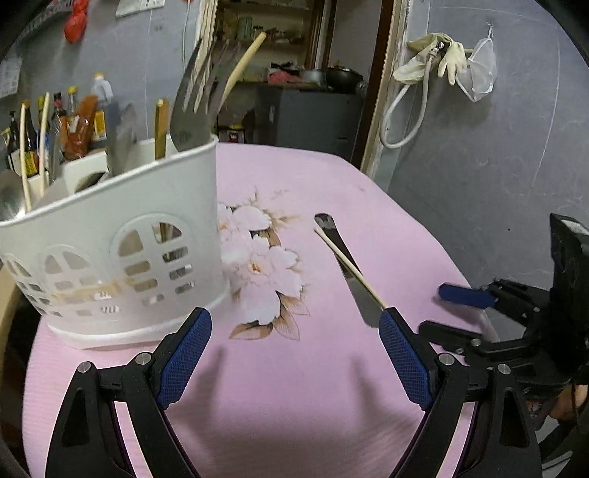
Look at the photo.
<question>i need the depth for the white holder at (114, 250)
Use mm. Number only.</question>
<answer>88</answer>
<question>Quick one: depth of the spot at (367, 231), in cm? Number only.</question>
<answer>28.3</answer>
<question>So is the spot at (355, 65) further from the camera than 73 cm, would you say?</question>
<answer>Yes</answer>
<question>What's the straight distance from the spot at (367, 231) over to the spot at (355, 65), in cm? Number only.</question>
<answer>138.8</answer>
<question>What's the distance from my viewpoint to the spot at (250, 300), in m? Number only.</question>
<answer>0.184</answer>
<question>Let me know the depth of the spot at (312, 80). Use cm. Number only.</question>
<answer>119.2</answer>
